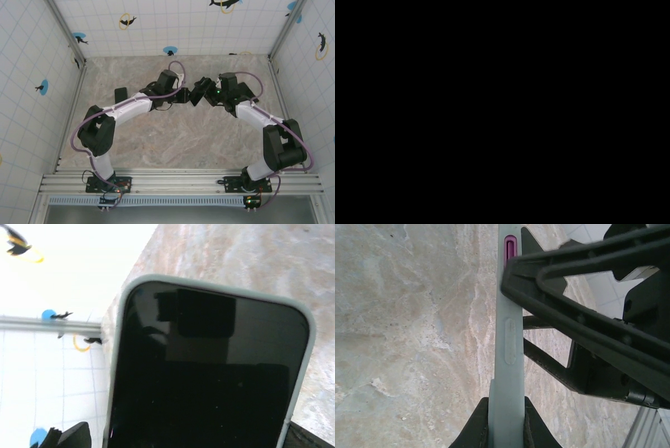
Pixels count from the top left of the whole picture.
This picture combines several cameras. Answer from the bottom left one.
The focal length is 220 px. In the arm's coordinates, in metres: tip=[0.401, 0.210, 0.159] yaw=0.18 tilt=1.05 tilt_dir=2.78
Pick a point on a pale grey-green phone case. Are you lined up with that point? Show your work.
Pale grey-green phone case: pixel (306, 347)
Where the gripper would land, going straight down: (185, 433)
Gap right in the picture ~ 0.037 m
Gap up in the picture ~ 0.037 m
Picture right, in the arm's axes = (cos(yaw), sin(yaw)) = (cos(0.18), sin(0.18)) = (0.984, 0.179)
Picture up, in the arm's axes = (-sin(yaw), cos(yaw)) = (-0.179, 0.984)
Move = gap right * picture right + gap up * picture up = 0.037 * (0.984, 0.179) + 0.037 * (-0.179, 0.984) = (0.030, 0.043) m
New position = tip + move = (0.401, 0.210) + (0.030, 0.043) = (0.431, 0.253) m
Length of the move = sqrt(0.030**2 + 0.043**2) = 0.052 m
Lined up (within 0.02 m)? 0.052 >= 0.02, so no
